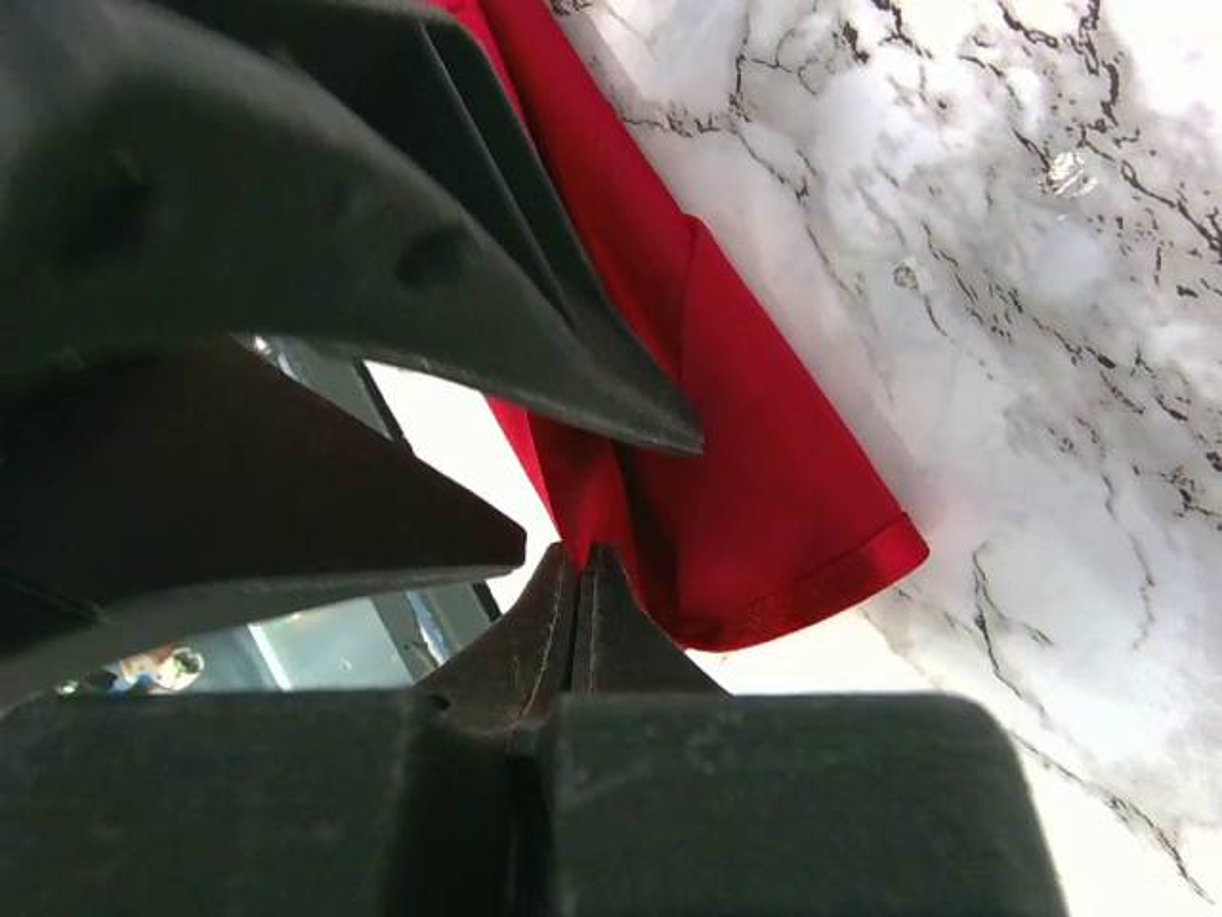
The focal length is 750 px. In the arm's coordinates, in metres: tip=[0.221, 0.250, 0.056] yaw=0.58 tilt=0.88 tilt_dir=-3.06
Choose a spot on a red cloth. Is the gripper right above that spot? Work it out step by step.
Red cloth: at (753, 539)
Where the gripper would land: (658, 521)
Error right in the image: about 0.021 m
Error up in the image: about 0.002 m
Image right, in the arm's axes = (cos(yaw), sin(yaw)) = (cos(0.58), sin(0.58)) = (0.836, 0.548)
Image up, in the arm's axes = (-sin(yaw), cos(yaw)) = (-0.548, 0.836)
Move = error right * image right + error up * image up = 0.021 * (0.836, 0.548) + 0.002 * (-0.548, 0.836) = (0.016, 0.013) m
New position = tip + move = (0.221, 0.250) + (0.016, 0.013) = (0.237, 0.263) m
Length of the move = sqrt(0.016^2 + 0.013^2) = 0.021 m
Lined up (within 0.02 m)? 0.021 >= 0.02, so no
